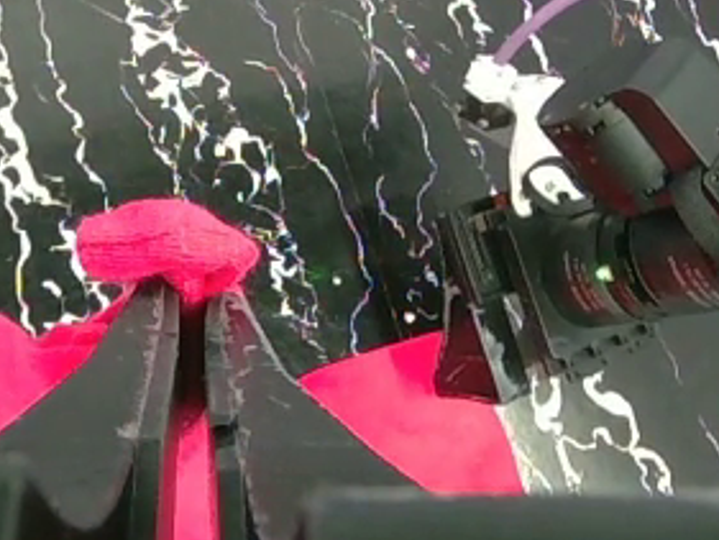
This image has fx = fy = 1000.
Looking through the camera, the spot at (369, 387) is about 57.8 centimeters away.
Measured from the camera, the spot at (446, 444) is 58.8 centimeters away.
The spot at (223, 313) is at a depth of 13.3 centimeters.
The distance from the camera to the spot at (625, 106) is 40.5 centimeters.
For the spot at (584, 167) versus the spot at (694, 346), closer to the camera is the spot at (584, 167).
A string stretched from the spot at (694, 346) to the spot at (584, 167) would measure 28.6 centimeters.
